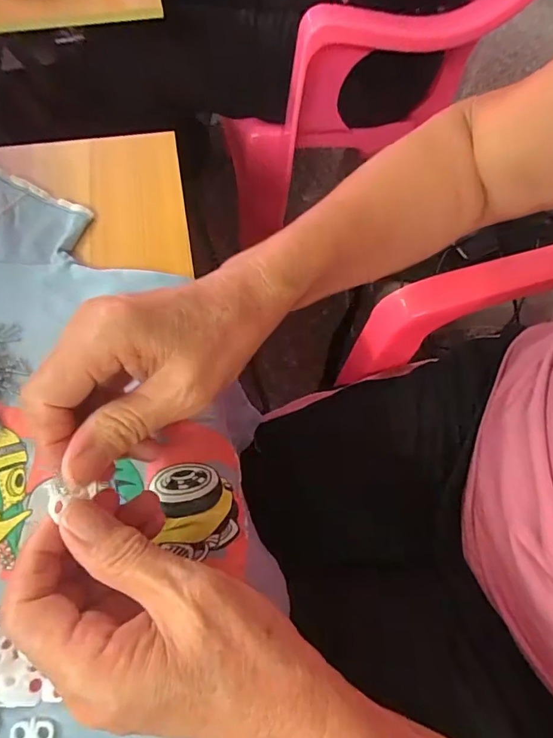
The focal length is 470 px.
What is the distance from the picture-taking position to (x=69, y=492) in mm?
189

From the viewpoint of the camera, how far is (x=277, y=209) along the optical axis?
36.40 inches

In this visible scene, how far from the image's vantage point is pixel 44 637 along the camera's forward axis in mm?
159

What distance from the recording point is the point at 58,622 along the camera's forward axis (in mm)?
164

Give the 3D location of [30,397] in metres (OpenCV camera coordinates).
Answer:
(-0.102, 0.012, 0.185)

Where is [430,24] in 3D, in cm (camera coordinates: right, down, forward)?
(18.9, -43.4, 59.6)

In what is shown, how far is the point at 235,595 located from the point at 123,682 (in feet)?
0.154

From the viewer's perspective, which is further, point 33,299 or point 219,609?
point 33,299

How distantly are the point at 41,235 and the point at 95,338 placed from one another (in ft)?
0.665

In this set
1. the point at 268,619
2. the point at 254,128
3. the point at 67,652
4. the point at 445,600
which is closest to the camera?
the point at 67,652

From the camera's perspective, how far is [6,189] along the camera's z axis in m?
0.355

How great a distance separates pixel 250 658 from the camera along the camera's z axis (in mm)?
169

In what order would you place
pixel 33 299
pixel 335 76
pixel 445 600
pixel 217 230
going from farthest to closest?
pixel 217 230
pixel 335 76
pixel 445 600
pixel 33 299

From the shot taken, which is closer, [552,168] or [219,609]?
[219,609]

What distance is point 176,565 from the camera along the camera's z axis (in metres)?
0.180

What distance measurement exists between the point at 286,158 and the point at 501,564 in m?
0.696

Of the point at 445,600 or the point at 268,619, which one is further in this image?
the point at 445,600

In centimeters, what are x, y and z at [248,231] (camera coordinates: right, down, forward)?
(-6.8, -29.9, 100.9)

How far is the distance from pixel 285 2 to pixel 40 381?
2.453ft

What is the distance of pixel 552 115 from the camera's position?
10.43 inches

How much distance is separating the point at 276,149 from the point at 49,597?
0.770 meters

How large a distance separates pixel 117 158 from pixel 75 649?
0.383 m

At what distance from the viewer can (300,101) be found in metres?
0.661
